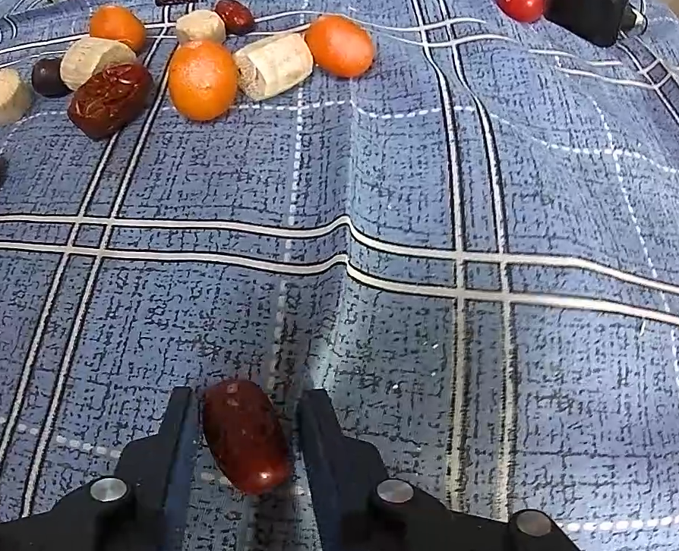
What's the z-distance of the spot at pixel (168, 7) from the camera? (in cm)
24.7

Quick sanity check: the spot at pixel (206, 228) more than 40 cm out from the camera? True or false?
False.

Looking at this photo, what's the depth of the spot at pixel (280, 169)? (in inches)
7.1

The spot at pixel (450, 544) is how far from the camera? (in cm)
6.7

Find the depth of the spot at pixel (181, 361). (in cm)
13.7

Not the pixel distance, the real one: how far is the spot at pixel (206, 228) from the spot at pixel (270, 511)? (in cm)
10.1

